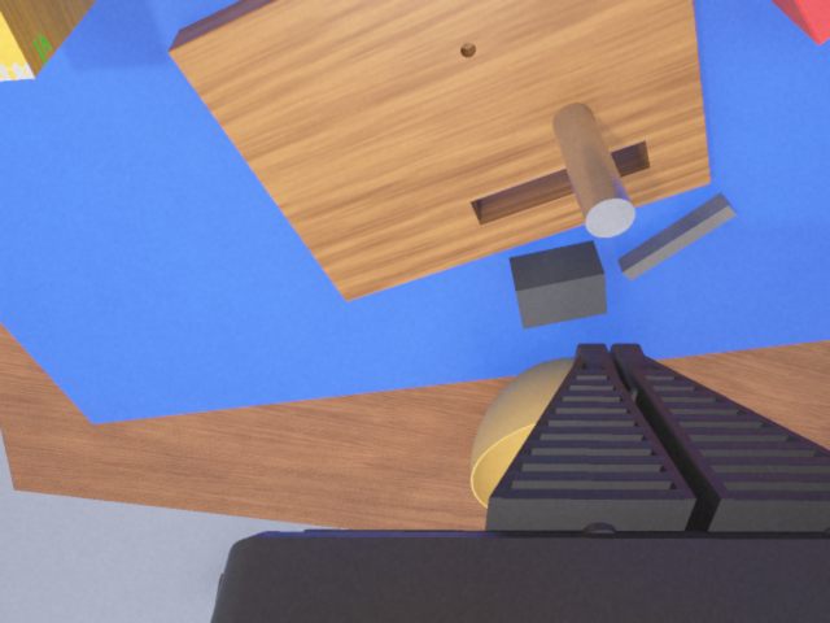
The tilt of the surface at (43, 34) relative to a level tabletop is 90°.
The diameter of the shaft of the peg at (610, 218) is 0.7 in.
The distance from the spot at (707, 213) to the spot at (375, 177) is 6.9 in.
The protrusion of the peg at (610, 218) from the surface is 2.7 in.
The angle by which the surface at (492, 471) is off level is 70°.
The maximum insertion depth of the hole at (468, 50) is 0.3 in.
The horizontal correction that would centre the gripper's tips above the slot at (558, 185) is 2.8 in.
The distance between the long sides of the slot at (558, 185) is 0.6 in.
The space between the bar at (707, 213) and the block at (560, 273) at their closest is 0.5 in.
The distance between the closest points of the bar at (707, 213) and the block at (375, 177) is 1.1 in.
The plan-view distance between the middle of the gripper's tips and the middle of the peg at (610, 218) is 1.8 in.
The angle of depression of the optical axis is 44°.
